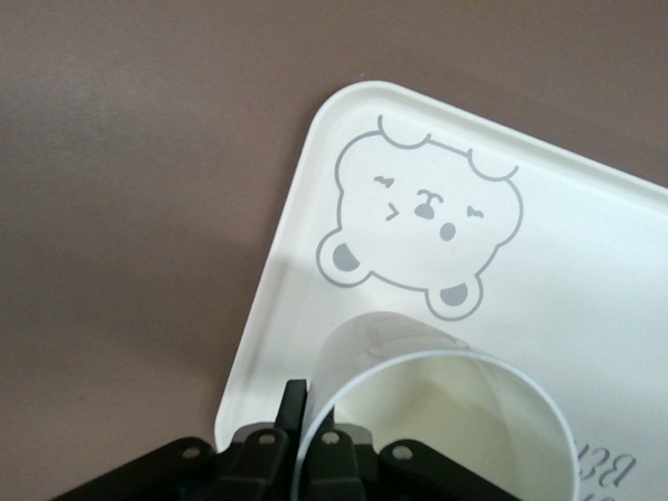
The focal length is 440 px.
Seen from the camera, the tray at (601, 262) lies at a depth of 23.8 cm.
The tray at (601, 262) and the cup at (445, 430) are 13.7 cm apart.
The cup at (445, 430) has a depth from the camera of 17.6 cm.
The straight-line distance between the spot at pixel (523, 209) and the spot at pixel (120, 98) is 21.5 cm.
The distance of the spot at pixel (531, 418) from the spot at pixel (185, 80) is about 21.1 cm.
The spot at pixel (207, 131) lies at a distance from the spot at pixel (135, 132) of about 3.6 cm.
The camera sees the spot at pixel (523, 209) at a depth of 23.1 cm.
